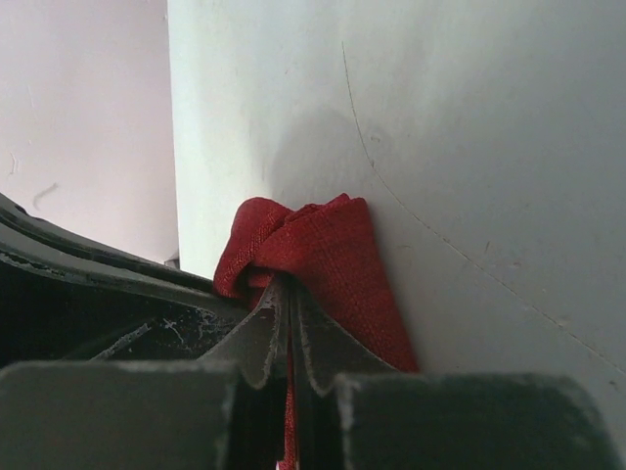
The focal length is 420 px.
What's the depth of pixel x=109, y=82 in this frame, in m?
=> about 0.370 m
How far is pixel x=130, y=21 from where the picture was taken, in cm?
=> about 34.6 cm
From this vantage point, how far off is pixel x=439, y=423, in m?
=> about 0.031 m
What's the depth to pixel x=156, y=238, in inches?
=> about 19.7 in
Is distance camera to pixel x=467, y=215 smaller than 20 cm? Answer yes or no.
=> yes
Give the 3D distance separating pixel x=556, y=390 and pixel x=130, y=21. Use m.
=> about 0.406 m
